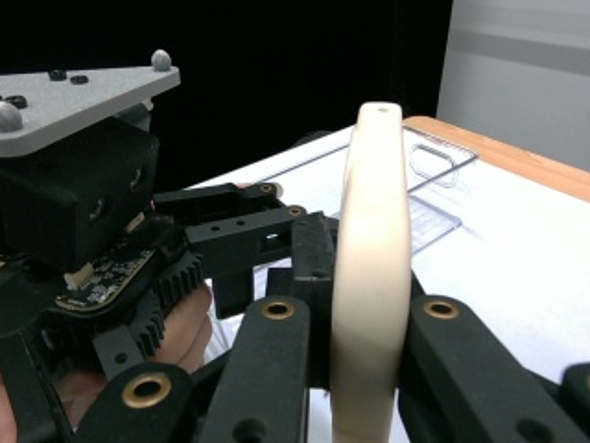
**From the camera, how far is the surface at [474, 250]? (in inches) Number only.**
14.0

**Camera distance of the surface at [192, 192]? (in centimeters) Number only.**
16.8

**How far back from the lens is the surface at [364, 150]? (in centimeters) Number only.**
9.1

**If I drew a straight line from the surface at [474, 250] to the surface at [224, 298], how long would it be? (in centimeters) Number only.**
26.9

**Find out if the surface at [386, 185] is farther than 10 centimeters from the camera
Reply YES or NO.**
NO.

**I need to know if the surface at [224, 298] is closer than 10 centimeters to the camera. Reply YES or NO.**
NO.

